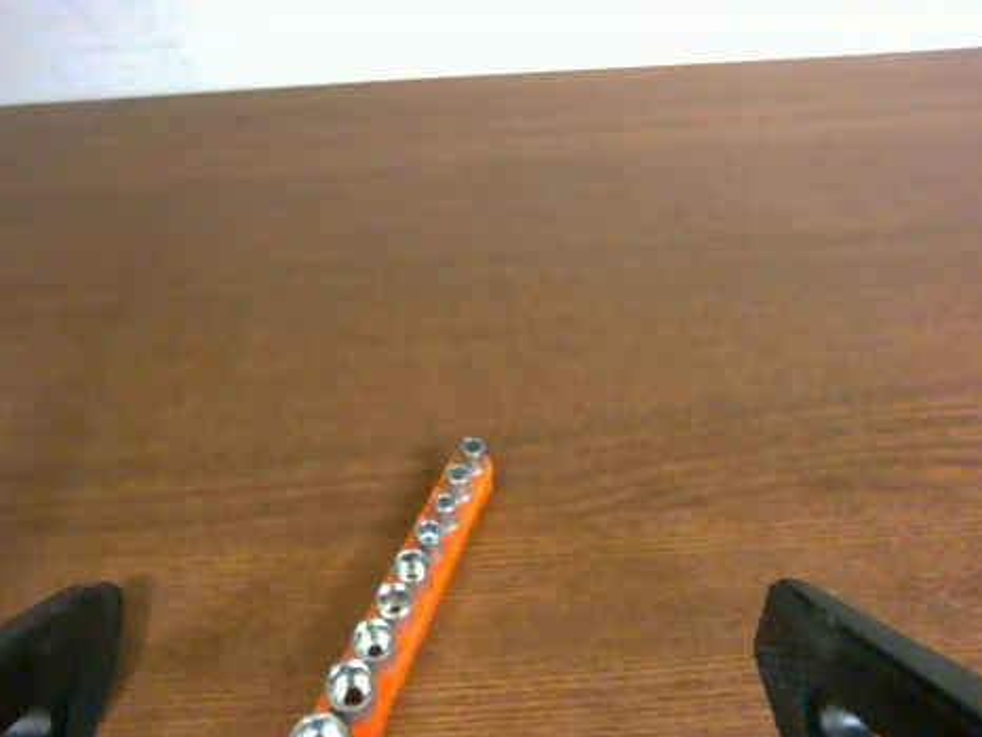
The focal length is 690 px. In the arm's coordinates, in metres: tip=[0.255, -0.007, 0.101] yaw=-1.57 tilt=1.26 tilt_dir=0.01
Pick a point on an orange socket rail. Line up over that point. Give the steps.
Orange socket rail: at (350, 714)
Spot straight below the gripper: below the image
Gap right in the image ~ -0.025 m
Gap up in the image ~ 0.022 m
Image right, in the arm's axes = (cos(yaw), sin(yaw)) = (cos(-1.57), sin(-1.57)) = (0.001, -1.000)
Image up, in the arm's axes = (-sin(yaw), cos(yaw)) = (1.000, 0.001)
Move = gap right * image right + gap up * image up = -0.025 * (0.001, -1.000) + 0.022 * (1.000, 0.001) = (0.022, 0.025) m
New position = tip + move = (0.255, -0.007) + (0.022, 0.025) = (0.277, 0.018) m
Distance to move = sqrt(0.022**2 + 0.025**2) = 0.033 m
Lined up already (within 0.02 m)? 0.033 >= 0.02, so no
